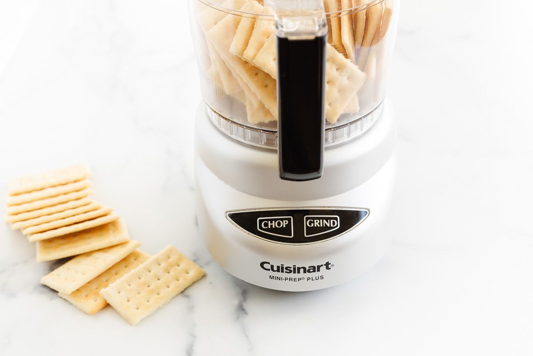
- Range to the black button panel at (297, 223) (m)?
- Around 0.563 metres.
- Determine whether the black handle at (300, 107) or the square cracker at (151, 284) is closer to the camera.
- The black handle is closest.
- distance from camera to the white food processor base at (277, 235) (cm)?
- The white food processor base at (277, 235) sits about 56.4 centimetres away.
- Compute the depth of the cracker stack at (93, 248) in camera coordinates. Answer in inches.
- It's 24.5 inches away.
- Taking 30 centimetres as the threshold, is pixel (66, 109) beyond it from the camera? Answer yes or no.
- Yes
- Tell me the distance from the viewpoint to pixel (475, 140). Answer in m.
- It's 0.732 metres away.
